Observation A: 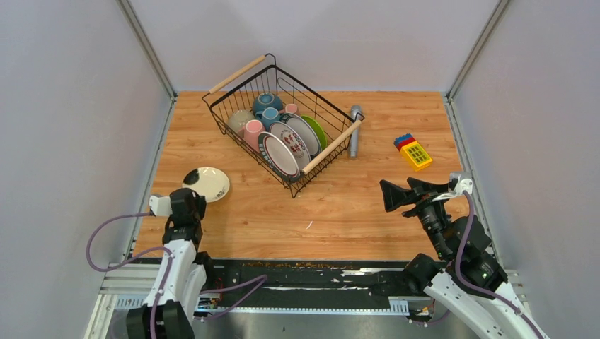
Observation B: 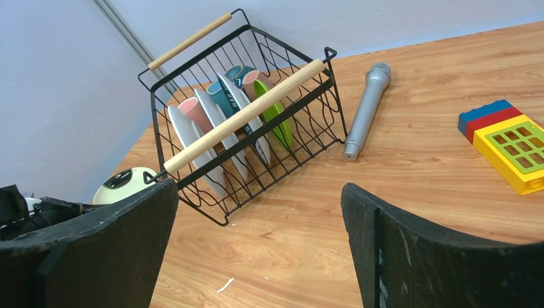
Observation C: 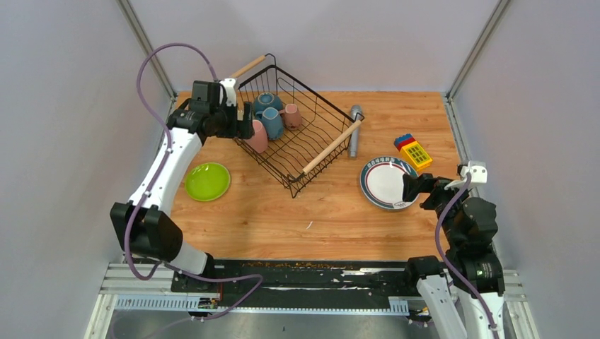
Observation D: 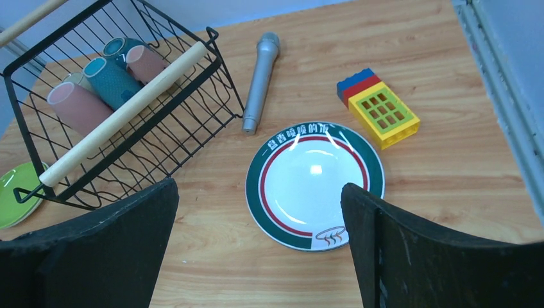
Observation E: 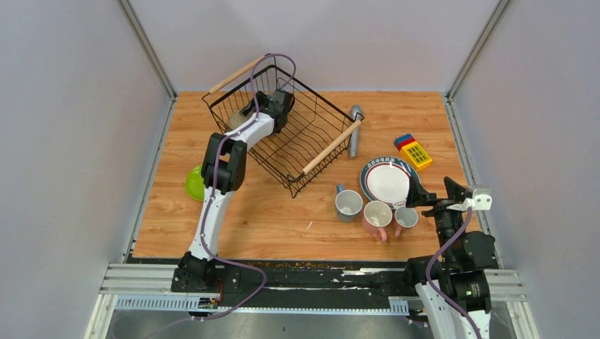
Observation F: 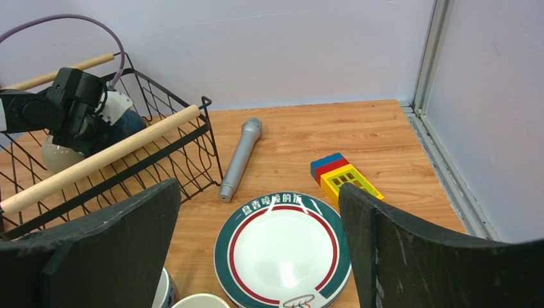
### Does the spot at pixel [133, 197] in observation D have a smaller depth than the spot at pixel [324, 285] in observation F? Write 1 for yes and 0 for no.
1

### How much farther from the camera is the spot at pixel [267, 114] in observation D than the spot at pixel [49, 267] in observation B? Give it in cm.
46.2 cm

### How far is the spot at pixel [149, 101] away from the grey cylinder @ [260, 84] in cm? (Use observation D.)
23.8 cm

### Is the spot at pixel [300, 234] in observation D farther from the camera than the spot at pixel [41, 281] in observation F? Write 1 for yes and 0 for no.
1

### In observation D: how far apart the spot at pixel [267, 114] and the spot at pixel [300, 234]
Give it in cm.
24.1 cm

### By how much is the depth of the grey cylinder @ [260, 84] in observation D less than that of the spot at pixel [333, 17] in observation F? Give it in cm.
9.8 cm

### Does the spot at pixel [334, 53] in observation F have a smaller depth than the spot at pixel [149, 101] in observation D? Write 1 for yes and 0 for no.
0

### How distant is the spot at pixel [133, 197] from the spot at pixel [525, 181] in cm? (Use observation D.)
46.4 cm

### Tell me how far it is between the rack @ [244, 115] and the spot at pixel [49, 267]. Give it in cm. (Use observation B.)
30.5 cm

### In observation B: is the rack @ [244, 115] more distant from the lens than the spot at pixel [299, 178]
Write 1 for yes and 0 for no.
0

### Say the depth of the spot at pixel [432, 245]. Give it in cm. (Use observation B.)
6.4 cm

